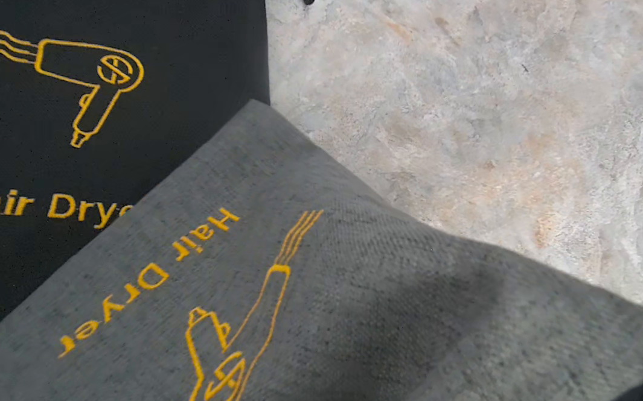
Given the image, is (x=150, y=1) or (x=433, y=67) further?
(x=433, y=67)

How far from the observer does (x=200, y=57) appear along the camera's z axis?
26.8cm

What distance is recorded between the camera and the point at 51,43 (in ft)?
0.840

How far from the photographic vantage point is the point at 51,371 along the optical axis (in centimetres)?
16.9

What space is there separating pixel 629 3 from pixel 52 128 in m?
0.518

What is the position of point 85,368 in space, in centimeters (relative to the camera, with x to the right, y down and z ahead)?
(-9.1, 6.2, 16.7)

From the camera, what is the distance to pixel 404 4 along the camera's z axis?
0.335m

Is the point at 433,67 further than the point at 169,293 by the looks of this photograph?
Yes

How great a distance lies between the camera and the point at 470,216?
0.273 meters

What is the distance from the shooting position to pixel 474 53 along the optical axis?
0.332 metres

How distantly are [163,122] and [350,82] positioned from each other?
125mm

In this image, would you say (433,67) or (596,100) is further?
(596,100)

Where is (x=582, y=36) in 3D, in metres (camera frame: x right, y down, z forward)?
(0.251, -0.146, 0.370)

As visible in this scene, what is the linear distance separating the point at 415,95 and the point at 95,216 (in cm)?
21.7

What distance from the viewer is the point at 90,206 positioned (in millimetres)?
227

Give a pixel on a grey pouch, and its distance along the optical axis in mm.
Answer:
(241, 339), 153 mm

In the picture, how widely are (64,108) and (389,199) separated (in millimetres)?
190

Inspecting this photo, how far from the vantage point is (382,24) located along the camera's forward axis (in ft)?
1.057
